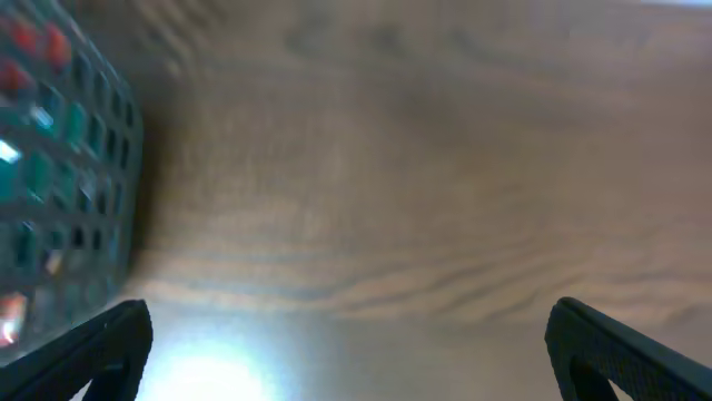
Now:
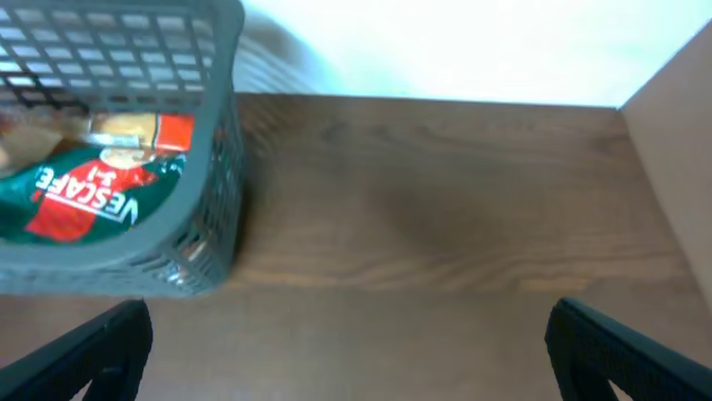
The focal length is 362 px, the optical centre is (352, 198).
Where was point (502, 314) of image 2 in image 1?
[542, 358]
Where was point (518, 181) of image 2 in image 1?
[602, 138]
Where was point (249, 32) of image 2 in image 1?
out of view
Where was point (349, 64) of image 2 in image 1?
out of view
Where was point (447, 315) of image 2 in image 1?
[463, 359]
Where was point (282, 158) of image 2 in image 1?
[211, 80]
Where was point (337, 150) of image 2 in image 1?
[309, 68]
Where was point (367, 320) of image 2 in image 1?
[343, 365]
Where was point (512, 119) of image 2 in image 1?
[611, 20]
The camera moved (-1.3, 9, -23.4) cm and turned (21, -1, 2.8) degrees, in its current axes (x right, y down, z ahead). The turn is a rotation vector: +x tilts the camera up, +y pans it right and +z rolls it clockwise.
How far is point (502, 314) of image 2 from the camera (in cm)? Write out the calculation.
In image 1: (542, 358)
Lens distortion: small
Without the rotation = (542, 358) rotated by (-21, 1, -2.8) degrees = (620, 547)
Parallax in y = 547 − 314 = 233 px
Pixels from centre = 547 − 198 = 349 px
Depth = (focal length × move down − pixels from centre × move ahead) / parallax = (362 × 9 − 349 × (-23.4)) / 233 = (3258 − (-8166.6)) / 233 = 11424.6 / 233 = 49.0 cm
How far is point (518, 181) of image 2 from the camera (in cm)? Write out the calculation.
In image 1: (602, 138)
Lens distortion: small
Without the rotation = (602, 138) rotated by (-21, 1, -2.8) degrees = (612, 260)
Parallax in x = 612 − 518 = 94 px
Pixels from centre = 612 − 352 = 260 px
Depth = (focal length × move right − pixels from centre × move ahead) / parallax = (362 × (-1.3) − 260 × (-23.4)) / 94 = (-470.6 − (-6084)) / 94 = 5613.4 / 94 = 59.7 cm
